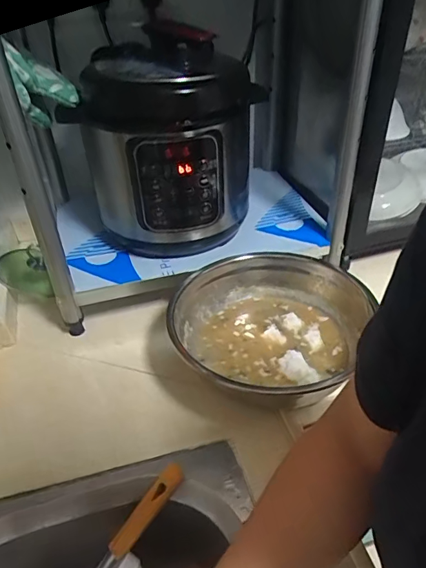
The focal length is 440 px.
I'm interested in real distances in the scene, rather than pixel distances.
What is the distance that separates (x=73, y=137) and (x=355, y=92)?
45.7 cm

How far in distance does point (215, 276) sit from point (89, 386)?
0.261 meters

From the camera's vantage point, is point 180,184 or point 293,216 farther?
point 293,216

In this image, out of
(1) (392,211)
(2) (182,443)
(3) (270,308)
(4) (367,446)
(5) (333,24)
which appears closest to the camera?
(4) (367,446)

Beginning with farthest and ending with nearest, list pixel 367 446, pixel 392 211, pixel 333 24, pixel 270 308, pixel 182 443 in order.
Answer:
1. pixel 392 211
2. pixel 333 24
3. pixel 270 308
4. pixel 182 443
5. pixel 367 446

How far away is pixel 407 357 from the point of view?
256mm

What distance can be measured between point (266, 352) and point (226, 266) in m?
0.157

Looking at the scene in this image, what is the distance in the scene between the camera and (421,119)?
1125mm

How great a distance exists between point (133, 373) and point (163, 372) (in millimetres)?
49

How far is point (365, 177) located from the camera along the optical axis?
29.43 inches

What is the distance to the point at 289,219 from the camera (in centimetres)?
86.2

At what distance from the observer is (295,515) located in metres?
0.360

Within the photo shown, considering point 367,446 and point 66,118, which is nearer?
point 367,446

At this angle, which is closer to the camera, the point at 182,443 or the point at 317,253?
the point at 182,443

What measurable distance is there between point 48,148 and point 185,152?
288 mm

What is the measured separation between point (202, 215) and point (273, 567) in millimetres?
485

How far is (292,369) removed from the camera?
2.058ft

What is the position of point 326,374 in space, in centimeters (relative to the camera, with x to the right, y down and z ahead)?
(16.2, 12.8, 63.0)

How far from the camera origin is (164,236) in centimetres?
71.3

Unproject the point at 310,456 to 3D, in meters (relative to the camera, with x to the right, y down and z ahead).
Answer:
(0.079, 0.140, 0.359)

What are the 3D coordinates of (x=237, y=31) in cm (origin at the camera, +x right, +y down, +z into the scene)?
(4.8, -49.1, 86.1)

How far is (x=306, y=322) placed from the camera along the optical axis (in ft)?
2.338

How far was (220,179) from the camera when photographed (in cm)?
70.2
